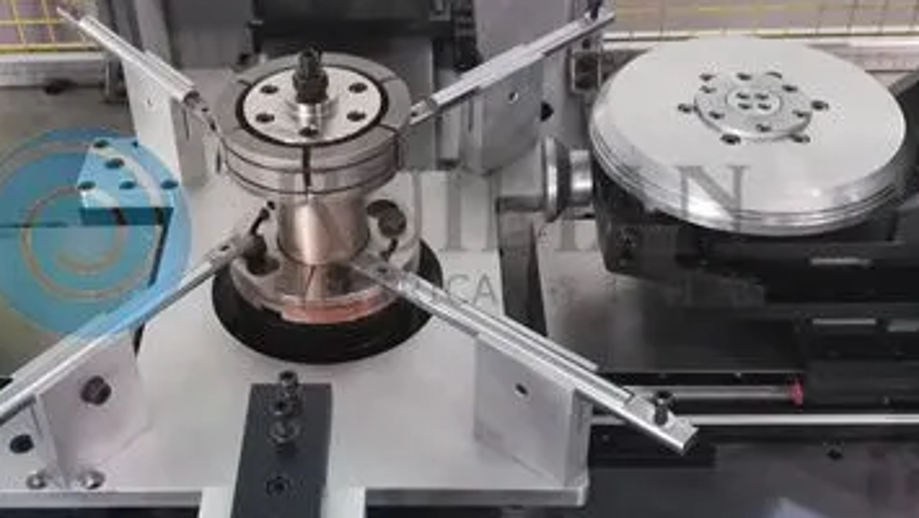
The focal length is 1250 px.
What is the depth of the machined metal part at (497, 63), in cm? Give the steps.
Edge pixels: (408, 118), (610, 11)
True size: about 22.7 cm
Size in the image = sqrt((610 - 408)^2 + (118 - 11)^2) = 229 px
Depth = focal length * true size / size in the image = 1250 * 22.7 / 229 = 123.9 cm
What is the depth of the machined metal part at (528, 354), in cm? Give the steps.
Edge pixels: (365, 256), (694, 442)
True size: about 28.6 cm
Size in the image = sqrt((694 - 365)^2 + (442 - 256)^2) = 378 px
Depth = focal length * true size / size in the image = 1250 * 28.6 / 378 = 94.6 cm
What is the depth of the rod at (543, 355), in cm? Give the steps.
Edge pixels: (365, 256), (694, 441)
True size: about 28.5 cm
Size in the image = sqrt((694 - 365)^2 + (441 - 256)^2) = 377 px
Depth = focal length * true size / size in the image = 1250 * 28.5 / 377 = 94.5 cm
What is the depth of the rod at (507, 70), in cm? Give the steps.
Edge pixels: (409, 117), (611, 11)
True size: about 22.7 cm
Size in the image = sqrt((611 - 409)^2 + (117 - 11)^2) = 228 px
Depth = focal length * true size / size in the image = 1250 * 22.7 / 228 = 124.5 cm
